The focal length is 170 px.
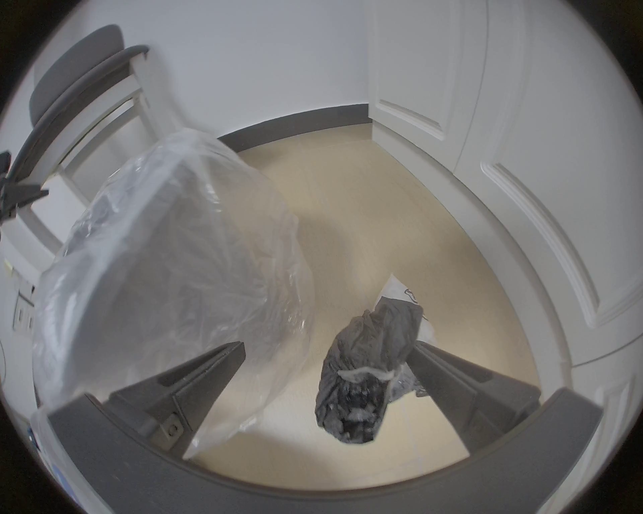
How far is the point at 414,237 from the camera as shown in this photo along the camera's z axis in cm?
31.4

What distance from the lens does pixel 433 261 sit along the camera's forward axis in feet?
0.923

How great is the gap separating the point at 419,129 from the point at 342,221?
28.7 cm

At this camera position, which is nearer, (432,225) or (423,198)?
(432,225)

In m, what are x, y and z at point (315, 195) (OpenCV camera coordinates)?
(-0.015, -0.151, 0.409)

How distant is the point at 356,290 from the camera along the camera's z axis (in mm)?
272

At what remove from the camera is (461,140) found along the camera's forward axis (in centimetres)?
22.1

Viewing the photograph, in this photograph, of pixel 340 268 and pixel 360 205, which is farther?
pixel 360 205

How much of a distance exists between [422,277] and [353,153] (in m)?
0.452

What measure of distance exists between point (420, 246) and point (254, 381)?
0.359m

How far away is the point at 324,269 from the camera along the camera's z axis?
0.984 ft

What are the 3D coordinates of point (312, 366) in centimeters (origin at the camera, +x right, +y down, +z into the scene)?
(-1.3, 15.1, 22.0)

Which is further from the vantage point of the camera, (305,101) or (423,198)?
(305,101)

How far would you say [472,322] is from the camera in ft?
0.705

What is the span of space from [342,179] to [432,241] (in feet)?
0.895

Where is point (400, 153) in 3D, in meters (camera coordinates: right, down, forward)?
(0.231, -0.305, 0.434)

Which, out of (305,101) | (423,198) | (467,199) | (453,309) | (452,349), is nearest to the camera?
(452,349)

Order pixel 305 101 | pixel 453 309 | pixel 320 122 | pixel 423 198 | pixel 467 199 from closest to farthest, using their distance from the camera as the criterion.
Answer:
pixel 453 309, pixel 467 199, pixel 423 198, pixel 305 101, pixel 320 122

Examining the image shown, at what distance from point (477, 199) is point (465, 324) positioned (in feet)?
0.723

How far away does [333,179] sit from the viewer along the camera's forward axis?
0.439m

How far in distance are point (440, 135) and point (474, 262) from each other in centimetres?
26.1

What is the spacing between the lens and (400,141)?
0.409 meters

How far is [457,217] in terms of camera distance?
314 millimetres
